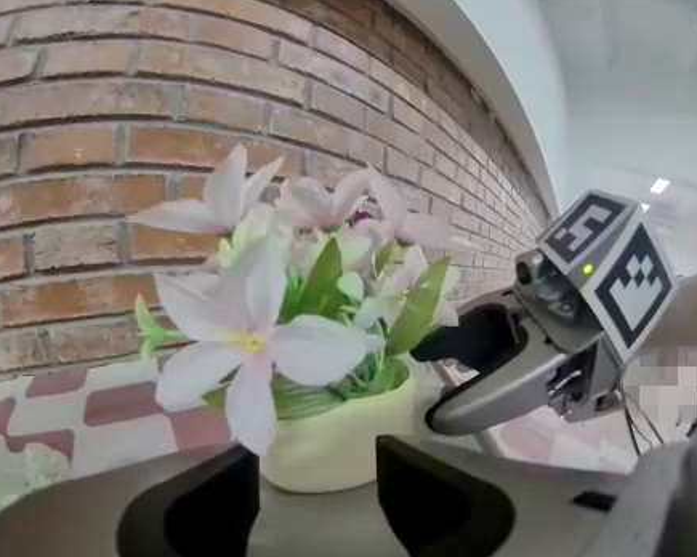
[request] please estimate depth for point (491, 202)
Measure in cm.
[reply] It's roughly 85.4 centimetres from the lens.
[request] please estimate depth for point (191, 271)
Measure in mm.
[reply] Around 265 millimetres.
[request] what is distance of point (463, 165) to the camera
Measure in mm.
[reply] Around 664 millimetres.
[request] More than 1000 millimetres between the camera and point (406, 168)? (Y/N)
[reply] N
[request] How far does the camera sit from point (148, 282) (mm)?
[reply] I'd say 229 millimetres.
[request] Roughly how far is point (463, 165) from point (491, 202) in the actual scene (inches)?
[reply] Just about 10.7 inches.
